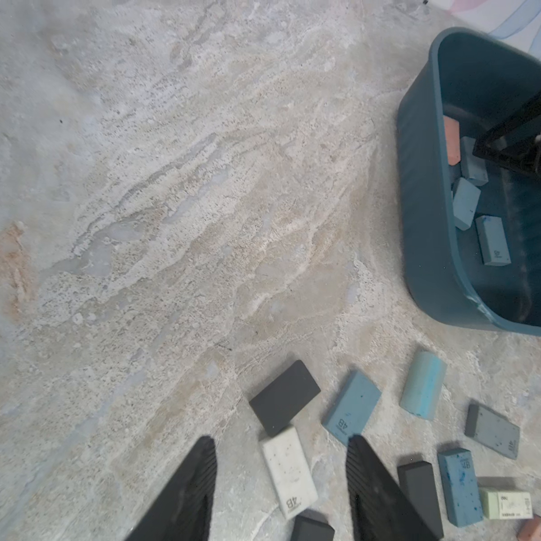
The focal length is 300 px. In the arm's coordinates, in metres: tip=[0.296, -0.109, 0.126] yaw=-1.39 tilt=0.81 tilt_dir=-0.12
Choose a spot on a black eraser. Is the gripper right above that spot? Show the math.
Black eraser: pixel (286, 397)
Spot straight below the gripper: (232, 408)
Error right in the picture ~ 0.034 m
Error up in the picture ~ 0.006 m
Picture right, in the arm's axes = (cos(yaw), sin(yaw)) = (cos(-1.39), sin(-1.39)) = (0.180, -0.984)
Picture up, in the arm's axes = (-sin(yaw), cos(yaw)) = (0.984, 0.180)
Move = error right * picture right + error up * picture up = 0.034 * (0.180, -0.984) + 0.006 * (0.984, 0.180) = (0.012, -0.032) m
Goal = tip + move = (0.296, -0.109) + (0.012, -0.032) = (0.308, -0.141) m
Length of the move = sqrt(0.012**2 + (-0.032)**2) = 0.034 m
Lined up (within 0.02 m)? 0.034 >= 0.02, so no
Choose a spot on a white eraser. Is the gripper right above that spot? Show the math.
White eraser: pixel (290, 469)
Spot straight below the gripper: (232, 408)
Error right in the picture ~ 0.036 m
Error up in the picture ~ -0.034 m
Picture right, in the arm's axes = (cos(yaw), sin(yaw)) = (cos(-1.39), sin(-1.39)) = (0.180, -0.984)
Picture up, in the arm's axes = (-sin(yaw), cos(yaw)) = (0.984, 0.180)
Move = error right * picture right + error up * picture up = 0.036 * (0.180, -0.984) + (-0.034) * (0.984, 0.180) = (-0.027, -0.042) m
Goal = tip + move = (0.296, -0.109) + (-0.027, -0.042) = (0.269, -0.151) m
Length of the move = sqrt((-0.027)**2 + (-0.042)**2) = 0.050 m
Lined up (within 0.02 m)? 0.050 >= 0.02, so no
